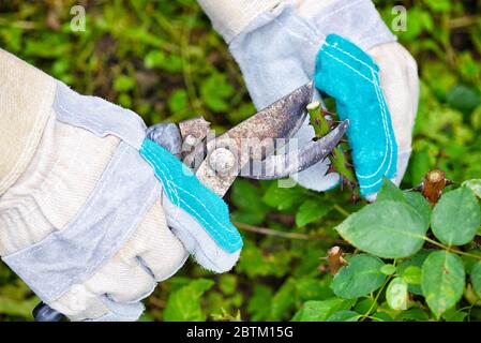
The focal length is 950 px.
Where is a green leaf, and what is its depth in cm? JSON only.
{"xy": [385, 229], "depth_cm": 45.3}
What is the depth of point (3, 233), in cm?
55.7
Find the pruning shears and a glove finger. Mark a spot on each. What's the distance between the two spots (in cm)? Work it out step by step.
Pruning shears: at (241, 150), depth ≈ 55.1 cm
Glove finger: at (360, 109), depth ≈ 57.4 cm
Offset across the image ≈ 7.6 cm
Depth offset = 57.4 − 55.1 = 2.3 cm
Total distance = √(offset across the image² + depth offset²) = √(7.6² + 2.3²) = 7.9 cm
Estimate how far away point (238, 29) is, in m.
0.603
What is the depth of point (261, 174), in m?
0.555
